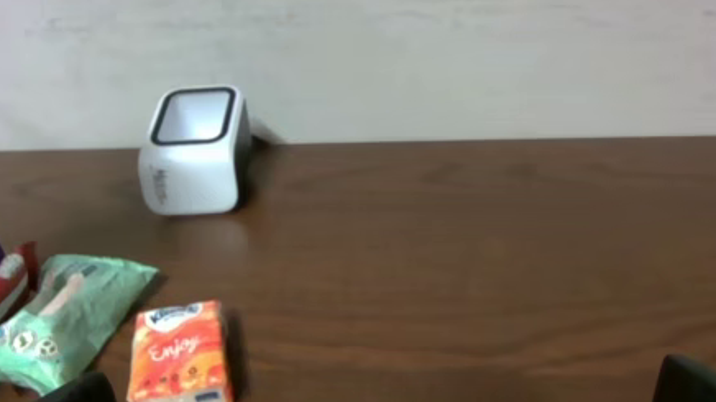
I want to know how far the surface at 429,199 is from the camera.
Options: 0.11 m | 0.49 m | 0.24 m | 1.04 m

0.49 m

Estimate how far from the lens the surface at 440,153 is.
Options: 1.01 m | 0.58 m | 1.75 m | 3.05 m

0.58 m

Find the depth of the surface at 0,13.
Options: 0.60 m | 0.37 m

0.60 m

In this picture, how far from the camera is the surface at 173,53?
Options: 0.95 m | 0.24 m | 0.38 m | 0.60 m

0.60 m

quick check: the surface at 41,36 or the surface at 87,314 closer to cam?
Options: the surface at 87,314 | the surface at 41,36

the surface at 87,314

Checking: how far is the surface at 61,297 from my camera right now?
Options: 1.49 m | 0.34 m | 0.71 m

0.34 m

